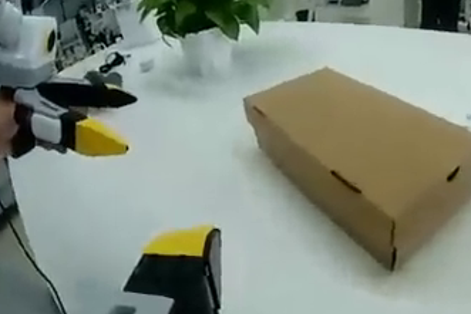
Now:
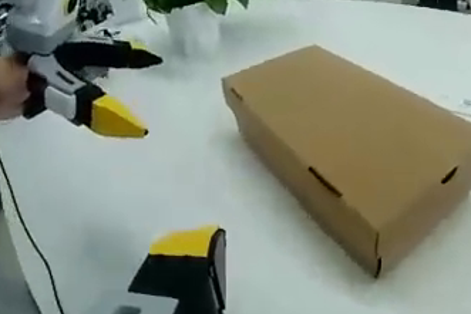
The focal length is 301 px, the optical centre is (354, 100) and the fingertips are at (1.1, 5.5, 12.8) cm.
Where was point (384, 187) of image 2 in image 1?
[397, 185]
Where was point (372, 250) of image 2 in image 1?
[387, 243]
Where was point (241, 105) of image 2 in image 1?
[264, 122]
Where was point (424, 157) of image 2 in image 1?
[429, 159]
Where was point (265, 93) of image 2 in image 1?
[287, 110]
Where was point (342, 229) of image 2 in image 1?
[360, 227]
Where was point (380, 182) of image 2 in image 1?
[393, 181]
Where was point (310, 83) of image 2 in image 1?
[326, 100]
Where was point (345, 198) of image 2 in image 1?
[364, 194]
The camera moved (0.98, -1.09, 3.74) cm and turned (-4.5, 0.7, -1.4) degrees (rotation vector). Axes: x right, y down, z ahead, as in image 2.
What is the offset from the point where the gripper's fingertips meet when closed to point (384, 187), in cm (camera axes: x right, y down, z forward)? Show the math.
Same point in image 1: (397, 185)
Lens distortion: small
Corrected for the turn = (397, 185) rotated by (4.5, -0.7, 1.4) degrees = (391, 161)
Shift in y = 161 - 187 = -26 px
Pixels from centre = 161 - 100 = 61 px
Depth = (focal length * move down - pixels from centre * move ahead) / shift = (301 * (-1.09) - 61 * 3.74) / (-26) = (-328.09 - 228.14) / (-26) = -556.23 / (-26) = 21.4 cm
Right of the camera: about 2.2 cm
Down from the camera: about 6.4 cm
Offset = (right, down, depth) - fingertips = (2.2, 6.4, 21.4) - (1.1, 5.5, 12.8) = (1.1, 0.9, 8.6) cm
Would the fingertips close on that exact spot? no
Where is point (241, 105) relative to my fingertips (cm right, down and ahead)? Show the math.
Same point in image 1: (264, 122)
Lens distortion: too large to triangulate
Depth by eye: about 33.1 cm
Right of the camera: about -13.2 cm
Down from the camera: about 0.6 cm
Offset = (right, down, depth) - fingertips = (-13.2, 0.6, 33.1) - (1.1, 5.5, 12.8) = (-14.3, -4.9, 20.3) cm
Would the fingertips close on that exact spot? no
